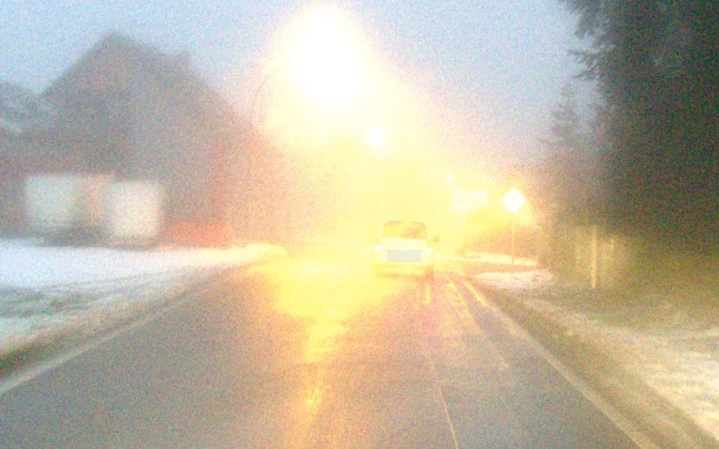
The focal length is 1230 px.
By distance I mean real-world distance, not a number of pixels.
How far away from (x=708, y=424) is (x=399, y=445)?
2.30 meters

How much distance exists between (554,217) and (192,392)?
22852 mm

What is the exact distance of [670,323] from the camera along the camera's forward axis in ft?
49.0

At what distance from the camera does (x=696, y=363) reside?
11.4 meters

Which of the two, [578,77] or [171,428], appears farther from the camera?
[578,77]

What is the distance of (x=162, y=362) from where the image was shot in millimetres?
11665

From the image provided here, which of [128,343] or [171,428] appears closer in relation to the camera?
[171,428]

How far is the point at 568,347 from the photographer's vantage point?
13.5m

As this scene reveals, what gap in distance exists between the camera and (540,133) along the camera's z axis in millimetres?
31645

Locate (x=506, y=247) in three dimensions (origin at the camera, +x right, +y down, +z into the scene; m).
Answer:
(3.82, 0.56, 31.80)

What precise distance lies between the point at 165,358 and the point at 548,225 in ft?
68.8

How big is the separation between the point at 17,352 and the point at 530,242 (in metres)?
21.2

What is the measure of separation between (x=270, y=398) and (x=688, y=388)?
11.1 ft

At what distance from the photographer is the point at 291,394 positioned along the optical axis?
32.6ft

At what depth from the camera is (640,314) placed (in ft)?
53.0

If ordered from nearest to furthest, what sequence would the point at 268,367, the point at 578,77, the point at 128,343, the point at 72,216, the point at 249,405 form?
the point at 249,405 → the point at 268,367 → the point at 128,343 → the point at 578,77 → the point at 72,216

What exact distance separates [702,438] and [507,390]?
2409 centimetres

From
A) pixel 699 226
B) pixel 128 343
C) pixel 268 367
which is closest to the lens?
pixel 268 367

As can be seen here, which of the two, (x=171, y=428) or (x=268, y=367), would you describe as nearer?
(x=171, y=428)

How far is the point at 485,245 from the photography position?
3195 centimetres

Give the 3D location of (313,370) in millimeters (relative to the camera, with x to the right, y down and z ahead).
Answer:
(-411, 1267, 11259)

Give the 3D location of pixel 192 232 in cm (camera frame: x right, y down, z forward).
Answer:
(-638, 28, 4779)

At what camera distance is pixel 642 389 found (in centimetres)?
1020
